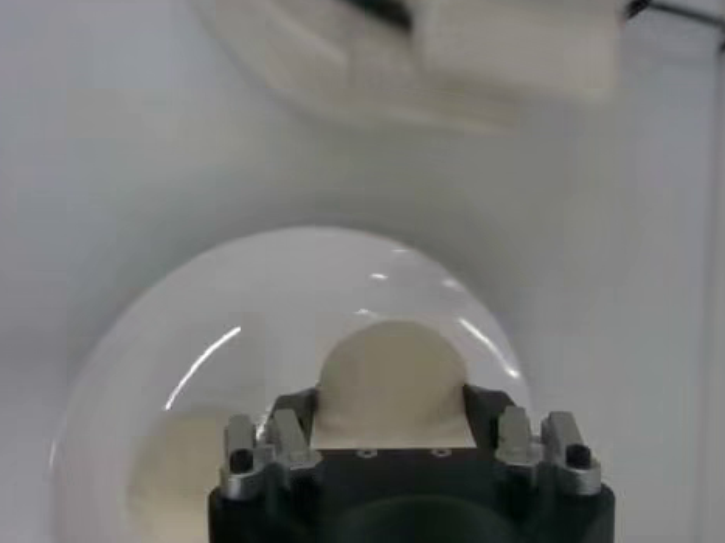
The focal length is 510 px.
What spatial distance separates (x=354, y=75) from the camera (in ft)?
0.73

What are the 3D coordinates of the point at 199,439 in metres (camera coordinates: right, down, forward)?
(-0.101, 0.104, 0.314)

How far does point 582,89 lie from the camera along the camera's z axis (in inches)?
7.50

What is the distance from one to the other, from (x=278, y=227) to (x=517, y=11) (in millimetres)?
213

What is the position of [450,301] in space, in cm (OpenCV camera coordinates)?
(6.2, 2.1, 35.6)

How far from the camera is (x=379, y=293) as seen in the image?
13.75 inches

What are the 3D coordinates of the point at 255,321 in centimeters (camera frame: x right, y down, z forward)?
(-6.9, 3.2, 32.9)

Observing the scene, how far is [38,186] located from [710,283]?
1.732 ft

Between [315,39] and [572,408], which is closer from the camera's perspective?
[315,39]

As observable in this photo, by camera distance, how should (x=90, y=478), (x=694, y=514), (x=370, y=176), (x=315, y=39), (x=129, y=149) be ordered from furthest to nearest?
(x=694, y=514) > (x=370, y=176) > (x=129, y=149) > (x=90, y=478) > (x=315, y=39)

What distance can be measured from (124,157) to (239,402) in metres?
0.17

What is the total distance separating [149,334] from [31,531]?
137 mm

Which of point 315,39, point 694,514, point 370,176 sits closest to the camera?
point 315,39

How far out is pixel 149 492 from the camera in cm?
30.5

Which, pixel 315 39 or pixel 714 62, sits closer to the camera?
pixel 315 39

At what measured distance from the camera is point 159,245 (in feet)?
1.07

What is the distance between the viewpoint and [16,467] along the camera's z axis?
0.30 meters

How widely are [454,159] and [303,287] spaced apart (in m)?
0.15

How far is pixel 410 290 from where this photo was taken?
0.35 m

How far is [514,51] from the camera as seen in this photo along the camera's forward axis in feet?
0.58

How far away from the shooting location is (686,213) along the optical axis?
1.462 ft

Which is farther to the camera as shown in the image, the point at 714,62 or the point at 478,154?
the point at 714,62

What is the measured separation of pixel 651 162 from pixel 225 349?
0.38 metres
